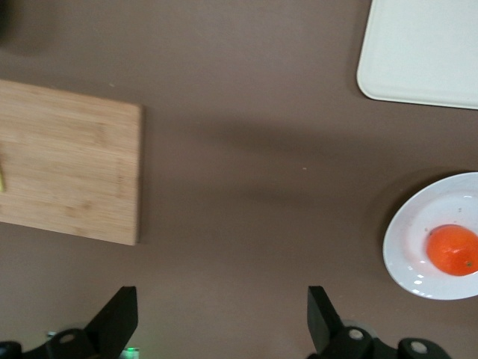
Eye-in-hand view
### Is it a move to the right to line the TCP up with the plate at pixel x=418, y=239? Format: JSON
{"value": true}

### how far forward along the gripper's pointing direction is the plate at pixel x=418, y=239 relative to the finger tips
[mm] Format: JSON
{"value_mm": 298}

